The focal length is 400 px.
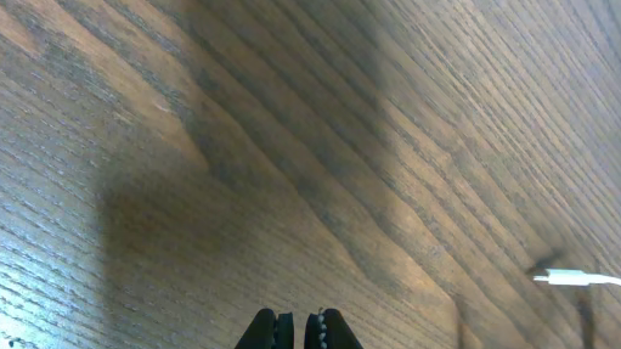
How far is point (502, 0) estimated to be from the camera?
0.208 m

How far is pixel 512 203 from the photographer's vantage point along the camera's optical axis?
208 mm

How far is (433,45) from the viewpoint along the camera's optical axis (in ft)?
0.613

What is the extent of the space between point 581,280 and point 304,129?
0.647 ft

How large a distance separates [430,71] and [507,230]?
0.092 m

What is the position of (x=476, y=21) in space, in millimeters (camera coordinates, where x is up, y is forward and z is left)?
(75, 199, -82)

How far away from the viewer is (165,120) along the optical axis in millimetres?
134

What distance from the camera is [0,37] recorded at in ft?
0.374

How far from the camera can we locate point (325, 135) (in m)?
0.161

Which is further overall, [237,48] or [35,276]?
[237,48]

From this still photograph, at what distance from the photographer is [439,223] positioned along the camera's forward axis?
0.186m

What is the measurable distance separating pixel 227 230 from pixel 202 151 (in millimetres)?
30

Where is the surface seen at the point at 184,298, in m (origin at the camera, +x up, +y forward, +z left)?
(-0.043, 0.134, 0.044)

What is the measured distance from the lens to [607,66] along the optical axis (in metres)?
0.248

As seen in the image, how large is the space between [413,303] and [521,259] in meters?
0.074

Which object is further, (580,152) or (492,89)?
(580,152)

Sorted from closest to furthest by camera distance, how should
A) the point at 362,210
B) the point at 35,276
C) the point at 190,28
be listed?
1. the point at 35,276
2. the point at 190,28
3. the point at 362,210

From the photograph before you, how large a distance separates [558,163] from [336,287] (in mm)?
154

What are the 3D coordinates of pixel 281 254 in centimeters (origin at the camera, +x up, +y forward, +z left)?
(-3.1, 15.1, 1.1)

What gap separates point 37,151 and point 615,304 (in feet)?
1.042

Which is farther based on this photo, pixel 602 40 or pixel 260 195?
pixel 602 40

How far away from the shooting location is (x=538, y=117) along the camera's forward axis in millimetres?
219

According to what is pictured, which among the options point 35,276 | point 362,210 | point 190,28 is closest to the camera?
point 35,276
